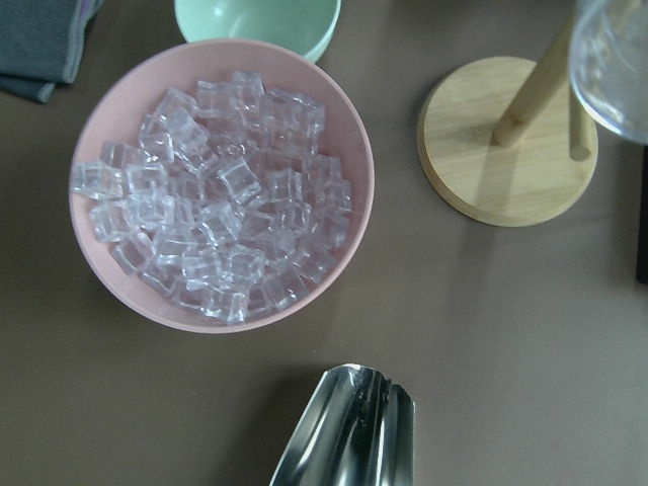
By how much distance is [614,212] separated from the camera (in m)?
0.39

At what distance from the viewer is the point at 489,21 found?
434mm

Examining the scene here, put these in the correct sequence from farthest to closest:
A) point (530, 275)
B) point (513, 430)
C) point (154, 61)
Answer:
point (530, 275) > point (513, 430) > point (154, 61)

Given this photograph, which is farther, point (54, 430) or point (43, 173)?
point (43, 173)

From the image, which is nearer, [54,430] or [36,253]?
[54,430]

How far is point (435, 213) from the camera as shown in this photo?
395 millimetres

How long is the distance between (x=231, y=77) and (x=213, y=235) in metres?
0.12

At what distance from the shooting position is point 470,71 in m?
0.41

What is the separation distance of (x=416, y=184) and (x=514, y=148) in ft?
0.29

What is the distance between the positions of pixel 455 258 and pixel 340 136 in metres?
0.14

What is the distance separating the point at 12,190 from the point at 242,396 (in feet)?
0.89

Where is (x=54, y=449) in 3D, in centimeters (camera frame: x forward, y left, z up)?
(36.3, 21.1, -16.2)

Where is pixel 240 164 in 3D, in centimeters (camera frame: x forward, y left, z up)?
(36.3, 6.6, 6.0)

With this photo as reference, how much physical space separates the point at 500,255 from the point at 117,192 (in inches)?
11.72

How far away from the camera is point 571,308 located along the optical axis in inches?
14.76

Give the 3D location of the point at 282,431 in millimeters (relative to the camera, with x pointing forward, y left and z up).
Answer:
(359, 32, -146)

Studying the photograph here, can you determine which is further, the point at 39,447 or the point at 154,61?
the point at 39,447

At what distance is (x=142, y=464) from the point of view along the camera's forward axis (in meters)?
0.36

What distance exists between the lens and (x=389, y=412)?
34.4 cm

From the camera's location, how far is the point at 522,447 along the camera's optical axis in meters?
0.35

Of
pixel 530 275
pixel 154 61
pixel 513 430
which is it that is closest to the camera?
pixel 154 61

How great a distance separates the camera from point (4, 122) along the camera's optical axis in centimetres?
42.3

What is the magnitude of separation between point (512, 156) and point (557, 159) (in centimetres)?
3.7
